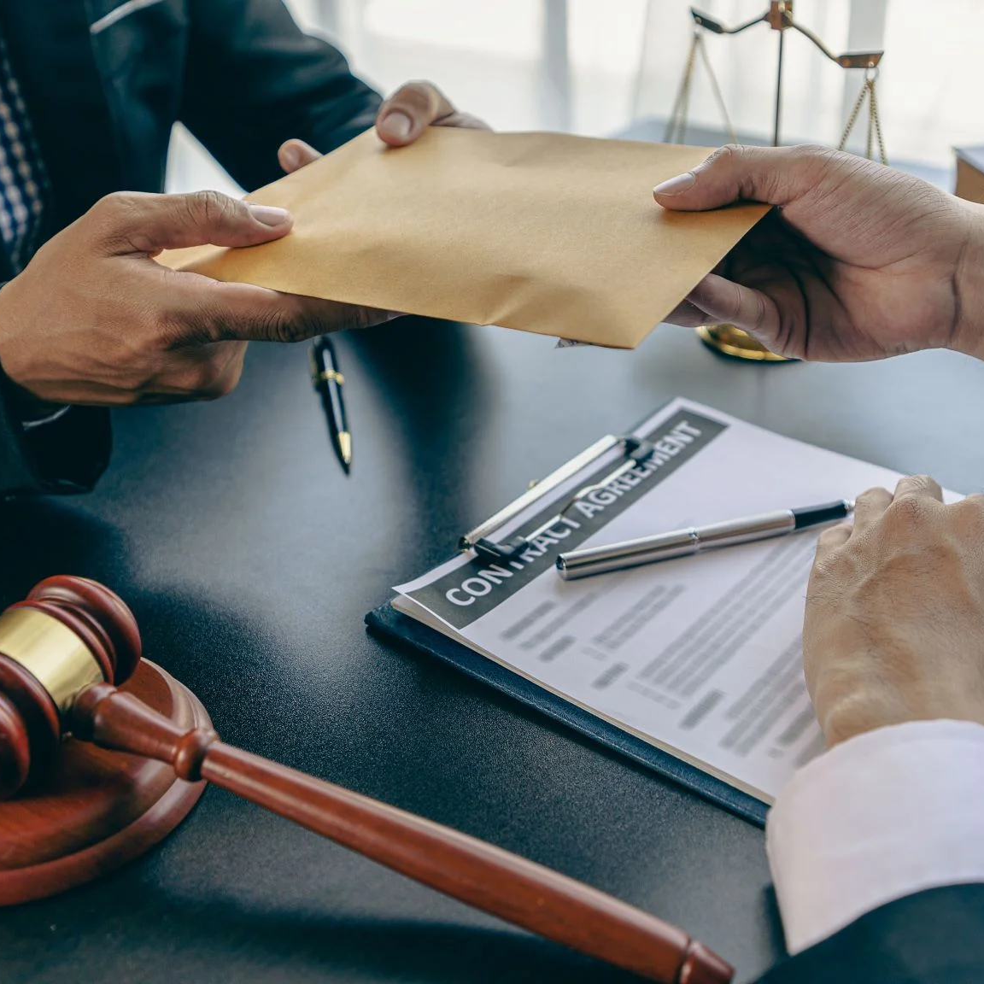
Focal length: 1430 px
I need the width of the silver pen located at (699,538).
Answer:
about 0.011 m
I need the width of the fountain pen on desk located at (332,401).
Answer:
about 0.011 m
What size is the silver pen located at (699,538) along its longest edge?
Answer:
about 0.136 m
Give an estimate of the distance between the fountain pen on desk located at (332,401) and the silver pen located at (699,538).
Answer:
about 0.240 m
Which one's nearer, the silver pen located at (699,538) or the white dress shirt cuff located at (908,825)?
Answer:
the white dress shirt cuff
